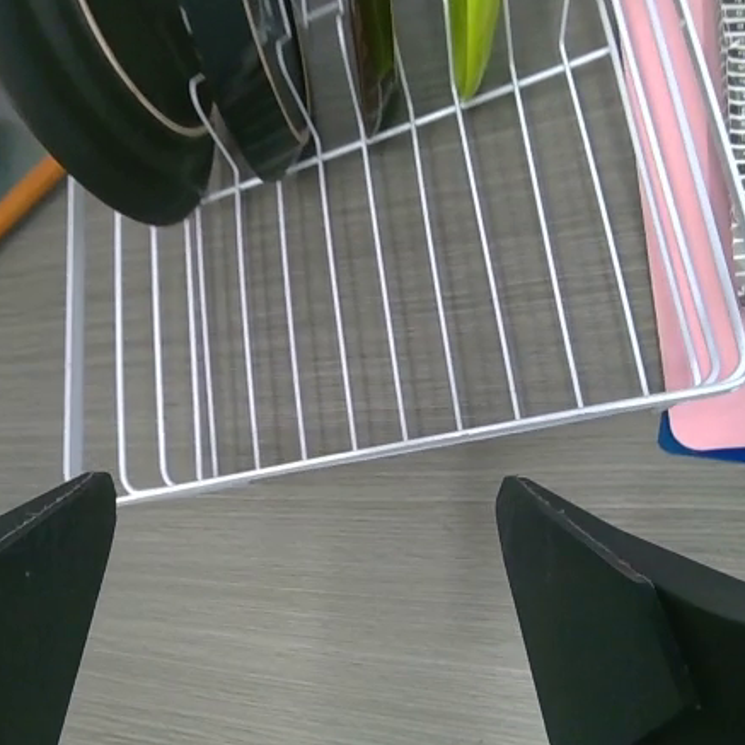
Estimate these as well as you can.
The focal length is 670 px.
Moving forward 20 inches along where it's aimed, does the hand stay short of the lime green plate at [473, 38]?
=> No
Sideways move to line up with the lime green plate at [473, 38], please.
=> Right by 3.0 inches
